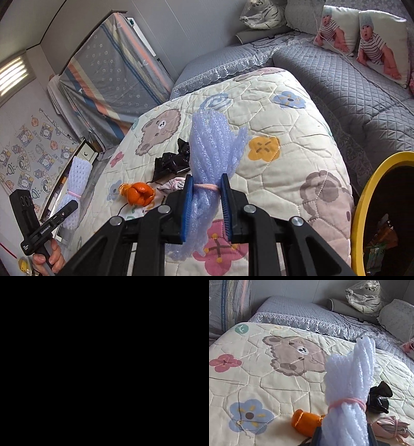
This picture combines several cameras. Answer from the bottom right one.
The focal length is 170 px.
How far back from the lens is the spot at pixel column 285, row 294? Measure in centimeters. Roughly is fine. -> 209 centimeters
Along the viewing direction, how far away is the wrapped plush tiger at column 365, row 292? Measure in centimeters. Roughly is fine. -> 196 centimeters
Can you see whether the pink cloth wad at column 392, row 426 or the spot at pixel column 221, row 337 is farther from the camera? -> The spot at pixel column 221, row 337
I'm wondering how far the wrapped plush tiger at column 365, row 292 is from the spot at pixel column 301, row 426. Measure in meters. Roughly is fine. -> 2.12 meters
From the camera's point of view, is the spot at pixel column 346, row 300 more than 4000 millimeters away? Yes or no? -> No
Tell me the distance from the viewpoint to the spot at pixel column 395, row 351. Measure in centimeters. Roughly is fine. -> 124 centimeters
